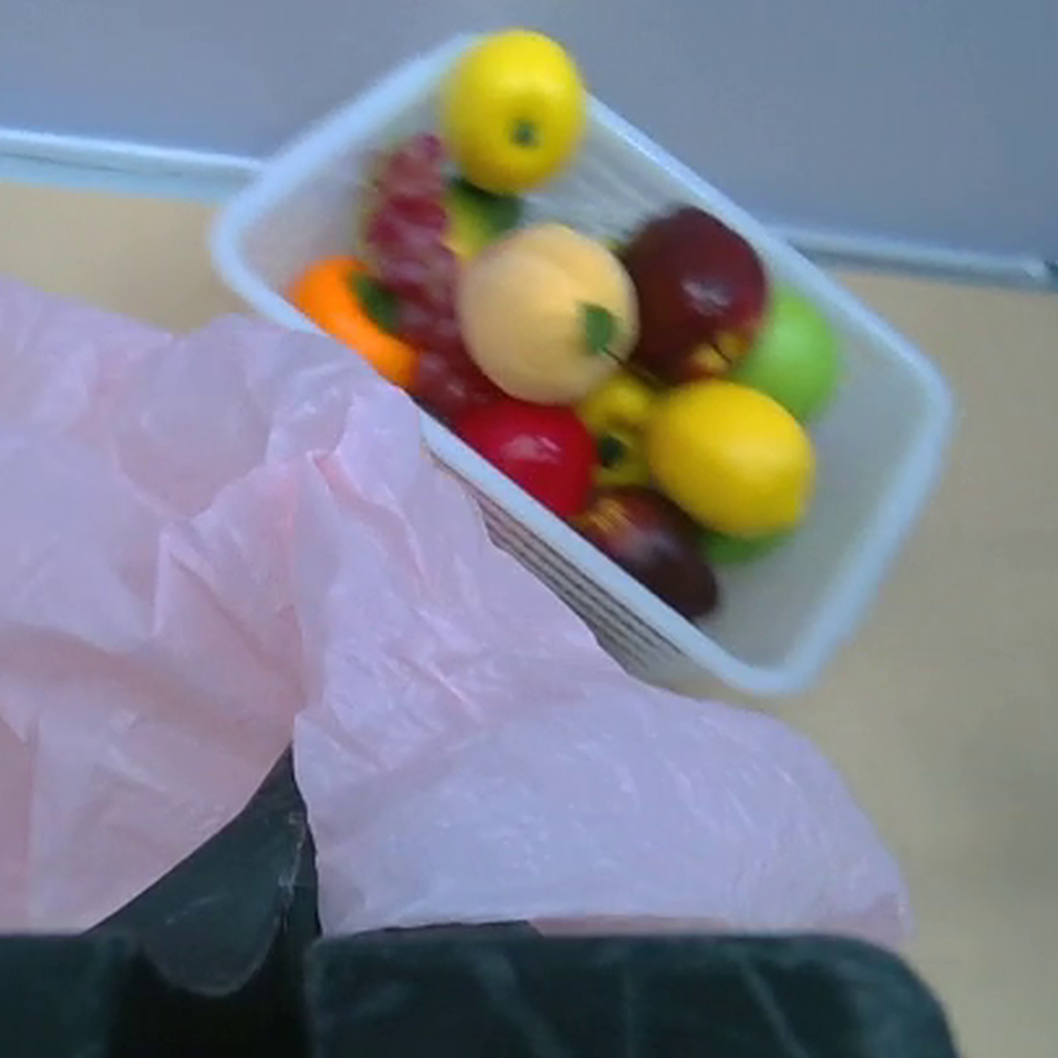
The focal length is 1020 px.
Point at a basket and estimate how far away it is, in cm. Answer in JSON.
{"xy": [790, 605], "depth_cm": 49.6}
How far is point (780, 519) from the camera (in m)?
0.488
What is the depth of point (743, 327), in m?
0.490
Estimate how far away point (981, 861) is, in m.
0.576
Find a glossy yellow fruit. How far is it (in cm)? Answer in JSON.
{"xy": [514, 97], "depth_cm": 52.3}
